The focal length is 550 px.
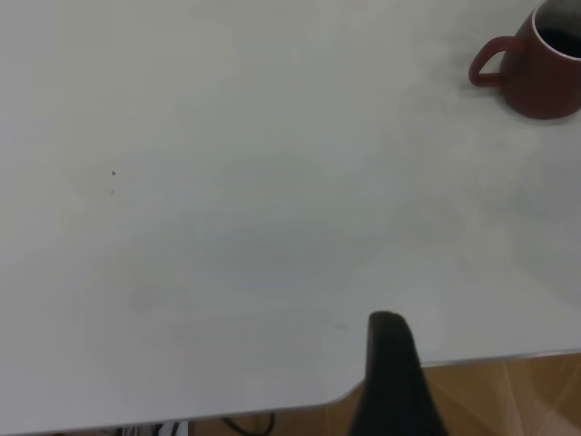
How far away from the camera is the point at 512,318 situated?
0.462m

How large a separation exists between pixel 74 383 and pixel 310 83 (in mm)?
355

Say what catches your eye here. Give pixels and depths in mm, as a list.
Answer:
- red cup (541,63): 488 mm

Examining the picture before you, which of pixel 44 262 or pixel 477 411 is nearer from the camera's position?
pixel 44 262

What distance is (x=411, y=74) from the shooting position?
57.4 centimetres

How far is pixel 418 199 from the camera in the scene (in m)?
0.511

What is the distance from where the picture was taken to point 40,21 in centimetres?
61.1

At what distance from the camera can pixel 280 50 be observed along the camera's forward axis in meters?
0.590

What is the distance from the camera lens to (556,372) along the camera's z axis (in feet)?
3.902

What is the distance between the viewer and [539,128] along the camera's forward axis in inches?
21.39

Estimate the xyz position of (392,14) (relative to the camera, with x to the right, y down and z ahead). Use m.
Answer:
(0.104, -0.229, 0.610)

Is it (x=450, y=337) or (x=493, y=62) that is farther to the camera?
(x=493, y=62)

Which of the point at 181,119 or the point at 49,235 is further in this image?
the point at 181,119

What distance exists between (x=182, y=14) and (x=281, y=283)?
331 mm

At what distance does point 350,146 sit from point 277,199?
0.091m

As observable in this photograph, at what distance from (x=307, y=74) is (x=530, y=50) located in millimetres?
211

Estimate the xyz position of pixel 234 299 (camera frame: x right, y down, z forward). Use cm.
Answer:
(-5.3, 6.3, 47.2)

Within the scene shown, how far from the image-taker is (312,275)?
48.0 centimetres
